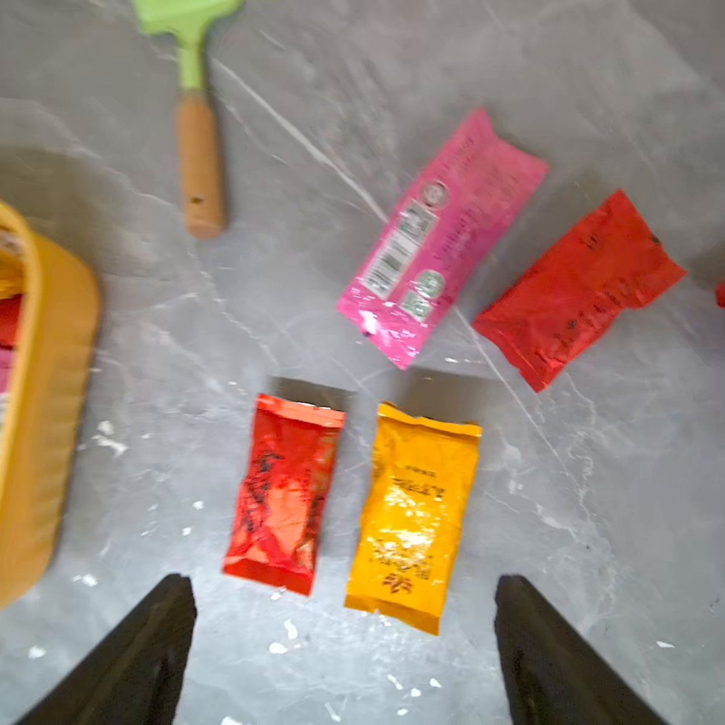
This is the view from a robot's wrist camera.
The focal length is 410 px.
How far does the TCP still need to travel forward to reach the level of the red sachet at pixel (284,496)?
Approximately 11 centimetres

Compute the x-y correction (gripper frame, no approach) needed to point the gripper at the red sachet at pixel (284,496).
3 centimetres to the left, then 7 centimetres down

